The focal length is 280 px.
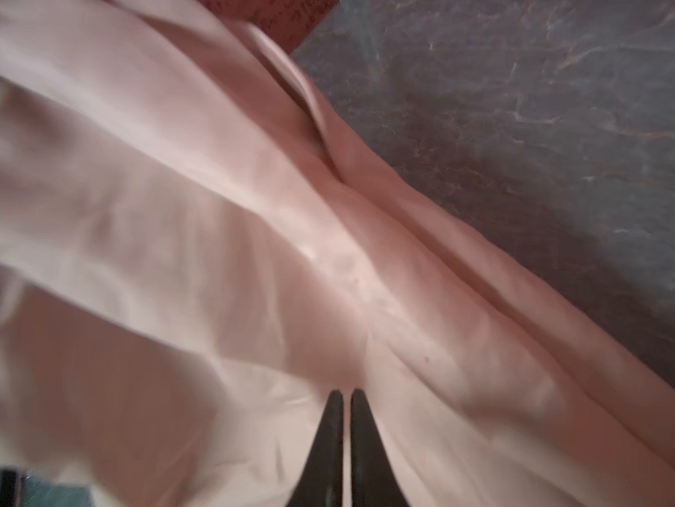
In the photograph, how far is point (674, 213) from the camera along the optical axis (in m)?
0.156

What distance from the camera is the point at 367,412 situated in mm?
81

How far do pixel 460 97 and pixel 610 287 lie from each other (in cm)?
18.9

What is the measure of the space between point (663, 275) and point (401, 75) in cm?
27.4

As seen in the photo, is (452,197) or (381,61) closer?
(452,197)

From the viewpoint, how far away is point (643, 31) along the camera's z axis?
0.679 feet

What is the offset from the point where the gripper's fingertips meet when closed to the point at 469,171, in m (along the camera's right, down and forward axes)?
(0.105, -0.109, 0.129)

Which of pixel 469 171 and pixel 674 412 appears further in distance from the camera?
pixel 469 171

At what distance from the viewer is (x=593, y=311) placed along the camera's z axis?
6.08 inches

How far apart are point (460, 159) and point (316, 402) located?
0.663ft

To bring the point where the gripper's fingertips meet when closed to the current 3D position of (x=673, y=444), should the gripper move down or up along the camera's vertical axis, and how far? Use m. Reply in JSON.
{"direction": "down", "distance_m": 0.026}

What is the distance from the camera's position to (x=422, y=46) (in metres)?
0.316

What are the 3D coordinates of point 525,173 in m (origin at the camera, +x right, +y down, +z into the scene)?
(0.137, -0.055, 0.203)

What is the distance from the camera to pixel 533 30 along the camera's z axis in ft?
0.835

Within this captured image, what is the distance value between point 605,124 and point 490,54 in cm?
12.6

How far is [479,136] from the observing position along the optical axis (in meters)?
0.234

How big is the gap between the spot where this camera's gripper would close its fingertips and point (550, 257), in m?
0.160

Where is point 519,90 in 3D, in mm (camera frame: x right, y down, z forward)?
(154, -128, 234)

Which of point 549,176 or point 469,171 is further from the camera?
point 469,171

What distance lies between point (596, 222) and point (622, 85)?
0.358ft

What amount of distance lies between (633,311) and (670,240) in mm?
44

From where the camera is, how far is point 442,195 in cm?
22.6

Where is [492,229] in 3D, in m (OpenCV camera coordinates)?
(0.108, -0.016, 0.197)

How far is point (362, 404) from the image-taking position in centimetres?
8.3

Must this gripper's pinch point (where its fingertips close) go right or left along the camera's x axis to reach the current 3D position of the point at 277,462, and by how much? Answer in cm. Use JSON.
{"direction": "left", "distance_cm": 3.2}

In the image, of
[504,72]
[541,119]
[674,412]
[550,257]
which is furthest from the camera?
[504,72]

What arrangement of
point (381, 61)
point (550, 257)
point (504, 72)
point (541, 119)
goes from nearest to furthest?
point (550, 257) → point (541, 119) → point (504, 72) → point (381, 61)
